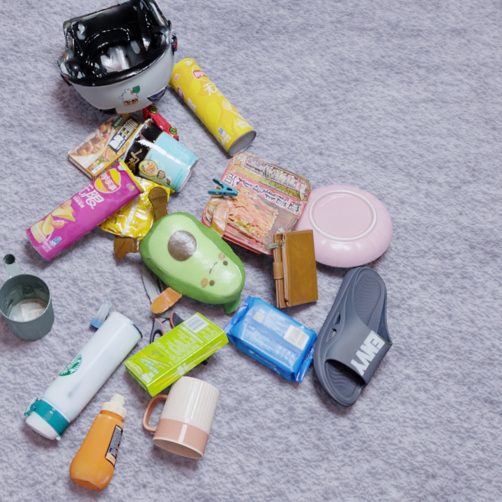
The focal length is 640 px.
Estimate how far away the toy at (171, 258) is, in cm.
110.5
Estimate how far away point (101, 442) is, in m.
0.96
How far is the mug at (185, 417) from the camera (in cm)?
101.9
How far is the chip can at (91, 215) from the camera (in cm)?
112.0
